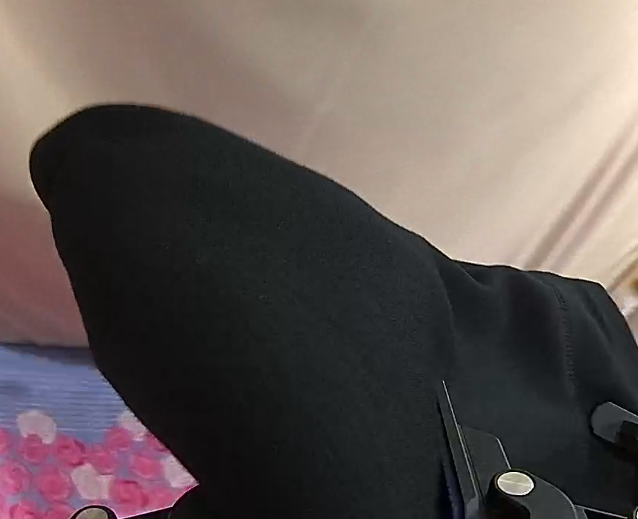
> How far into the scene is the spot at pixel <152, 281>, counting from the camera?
about 3.5 in
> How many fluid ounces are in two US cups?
There are 16 fluid ounces in two US cups.
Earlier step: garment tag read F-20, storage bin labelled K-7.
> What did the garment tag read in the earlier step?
The garment tag read F-20.
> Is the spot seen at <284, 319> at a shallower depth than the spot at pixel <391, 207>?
yep
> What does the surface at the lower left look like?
Blue with pink and white flowers
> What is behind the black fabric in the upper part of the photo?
A pale, pinkish-beige cloth is behind the black fabric.
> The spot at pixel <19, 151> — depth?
about 8.4 in
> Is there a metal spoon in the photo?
No, there is no metal spoon in the photo.
